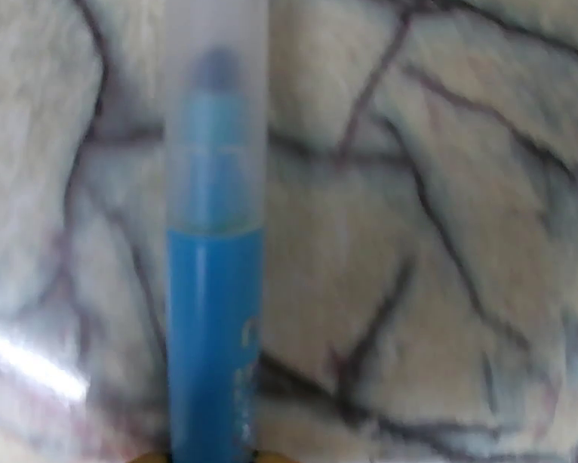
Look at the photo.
Can the camera see the marbled table right now? Yes or no?
yes
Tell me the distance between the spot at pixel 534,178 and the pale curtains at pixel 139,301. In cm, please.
no pale curtains in this image
Tell me if the spot at pixel 487,402 is farther away than the spot at pixel 139,297. Yes or no?
yes
Is the spot at pixel 348,153 more distant from the camera than 7 centimetres? Yes or no?
yes
